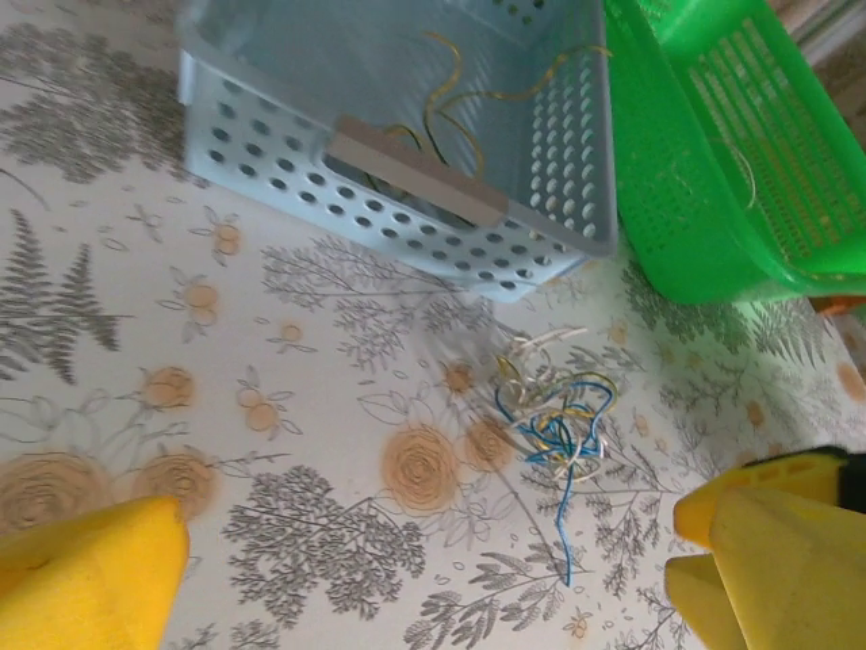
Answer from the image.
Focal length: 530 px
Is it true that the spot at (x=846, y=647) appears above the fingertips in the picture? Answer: No.
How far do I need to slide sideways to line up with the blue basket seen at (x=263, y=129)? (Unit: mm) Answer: From here, 75 millimetres left.
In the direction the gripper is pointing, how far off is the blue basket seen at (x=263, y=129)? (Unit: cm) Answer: About 16.2 centimetres.
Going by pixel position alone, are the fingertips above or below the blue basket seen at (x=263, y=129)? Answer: In the picture, the fingertips are below the blue basket seen at (x=263, y=129).
